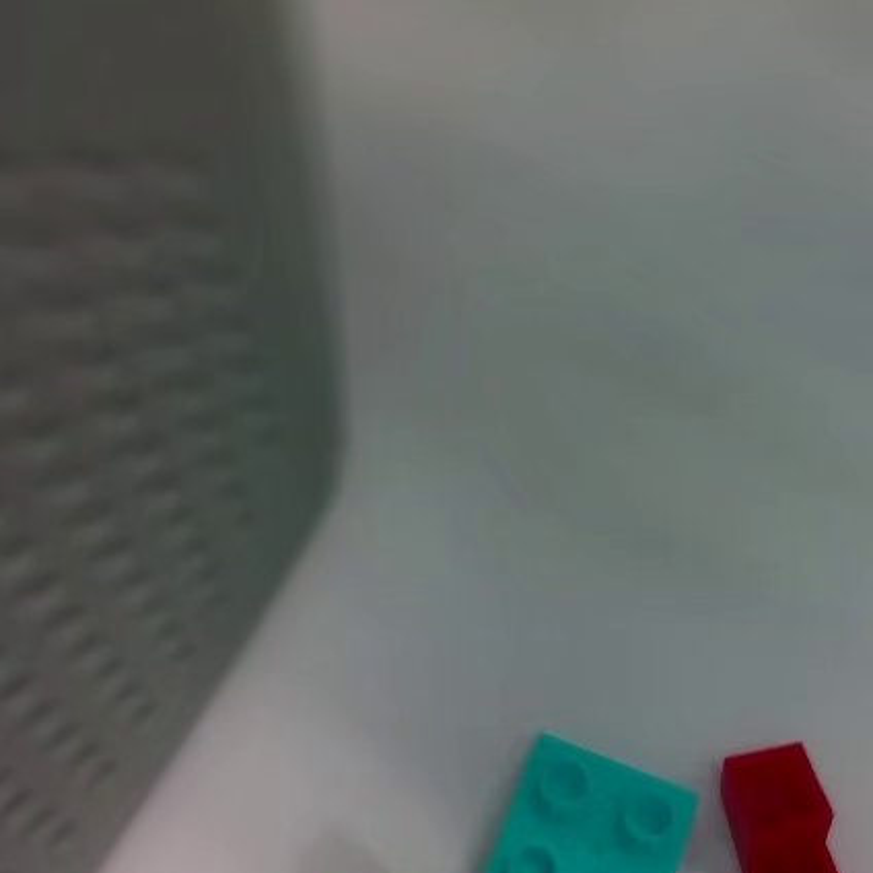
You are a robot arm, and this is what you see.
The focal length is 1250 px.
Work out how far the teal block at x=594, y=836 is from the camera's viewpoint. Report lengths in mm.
219 mm.
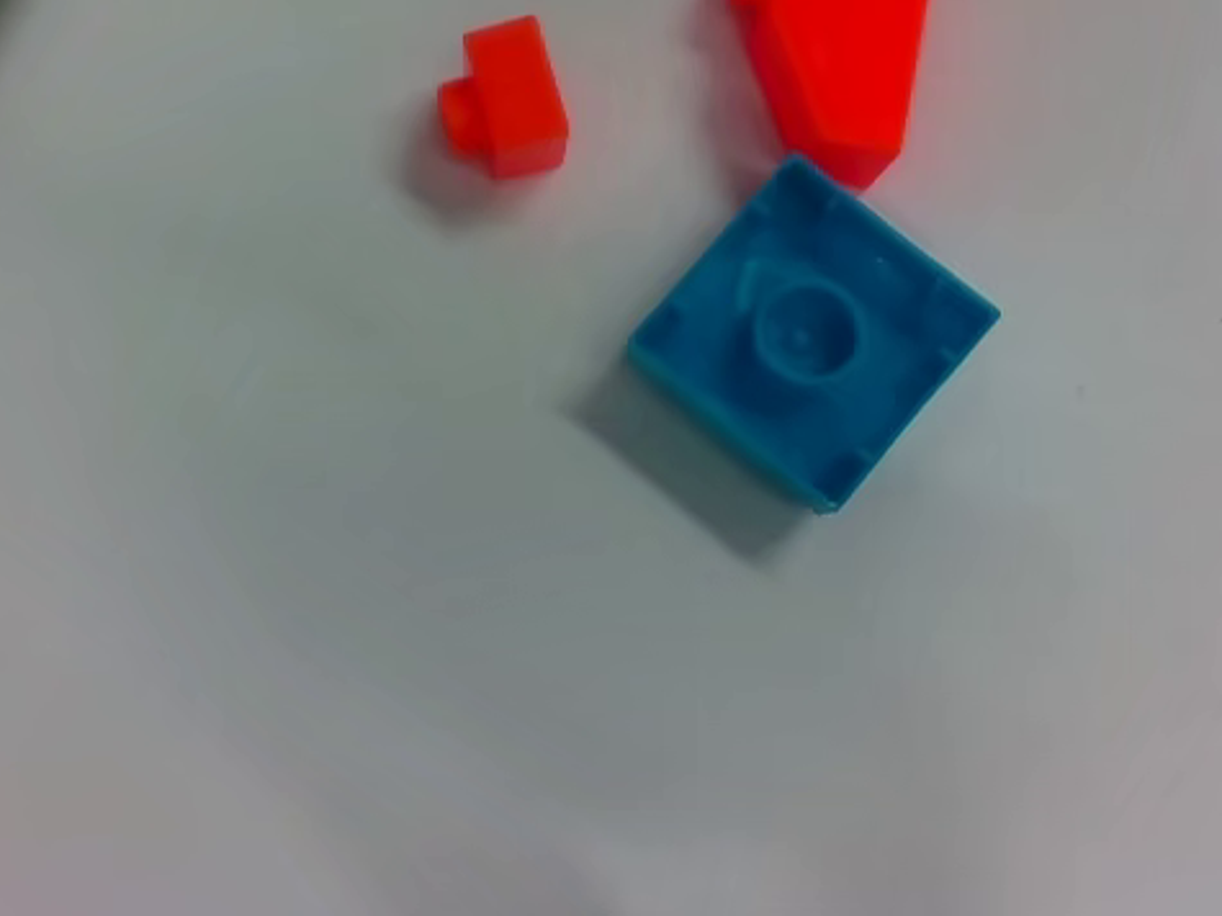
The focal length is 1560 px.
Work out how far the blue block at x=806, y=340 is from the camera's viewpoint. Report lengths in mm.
190 mm.
